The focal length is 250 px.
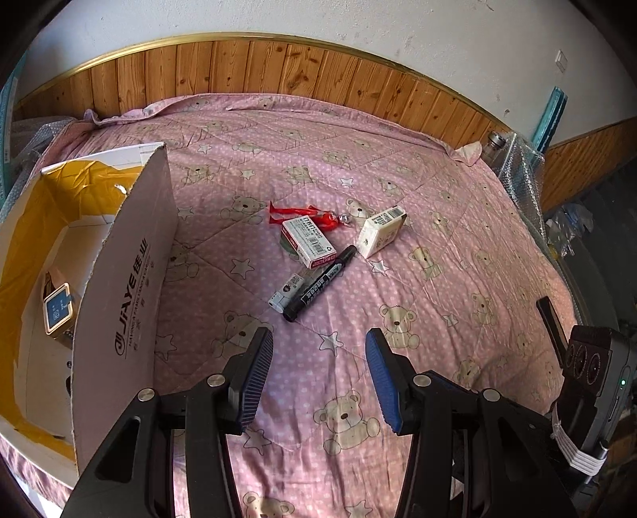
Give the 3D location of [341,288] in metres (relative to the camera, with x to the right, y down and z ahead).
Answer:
(0.027, 0.022, 0.291)

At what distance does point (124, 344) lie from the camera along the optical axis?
13.4 cm

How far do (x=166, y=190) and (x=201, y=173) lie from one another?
0.494ft

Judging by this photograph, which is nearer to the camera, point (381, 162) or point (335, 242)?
point (335, 242)

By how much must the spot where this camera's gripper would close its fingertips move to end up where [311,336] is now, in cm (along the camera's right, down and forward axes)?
(-0.8, 3.4, 11.8)

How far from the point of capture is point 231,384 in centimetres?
7.6

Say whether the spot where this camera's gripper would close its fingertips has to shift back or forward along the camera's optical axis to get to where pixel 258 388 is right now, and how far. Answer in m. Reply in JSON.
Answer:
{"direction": "back", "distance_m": 0.041}

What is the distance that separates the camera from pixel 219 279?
259 mm

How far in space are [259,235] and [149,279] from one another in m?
0.153

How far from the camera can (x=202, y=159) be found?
37.3 cm

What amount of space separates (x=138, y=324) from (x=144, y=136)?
0.450 meters

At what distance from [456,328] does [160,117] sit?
2.489ft

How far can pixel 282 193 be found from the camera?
36.4 centimetres

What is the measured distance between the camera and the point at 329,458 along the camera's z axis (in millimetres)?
175

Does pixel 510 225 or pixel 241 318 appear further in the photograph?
pixel 510 225

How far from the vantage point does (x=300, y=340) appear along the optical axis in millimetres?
243

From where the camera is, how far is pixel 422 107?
1.900 ft

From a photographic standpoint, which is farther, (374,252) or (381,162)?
(381,162)

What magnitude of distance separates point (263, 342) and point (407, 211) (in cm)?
39.1

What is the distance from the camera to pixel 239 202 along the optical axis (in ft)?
1.093

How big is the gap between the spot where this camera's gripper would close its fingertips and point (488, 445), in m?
0.101

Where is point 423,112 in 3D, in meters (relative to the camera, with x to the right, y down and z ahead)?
(0.327, -0.490, 0.595)

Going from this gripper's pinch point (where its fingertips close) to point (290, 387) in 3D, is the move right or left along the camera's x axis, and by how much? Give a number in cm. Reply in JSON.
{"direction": "left", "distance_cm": 2.7}

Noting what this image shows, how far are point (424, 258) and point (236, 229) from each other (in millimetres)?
279

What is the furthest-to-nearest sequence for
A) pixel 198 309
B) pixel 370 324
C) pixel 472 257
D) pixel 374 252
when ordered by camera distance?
1. pixel 472 257
2. pixel 374 252
3. pixel 370 324
4. pixel 198 309

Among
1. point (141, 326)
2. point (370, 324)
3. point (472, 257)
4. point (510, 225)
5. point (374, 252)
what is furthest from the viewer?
point (510, 225)

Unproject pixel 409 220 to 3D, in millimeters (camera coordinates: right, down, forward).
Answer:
(158, -87, 400)
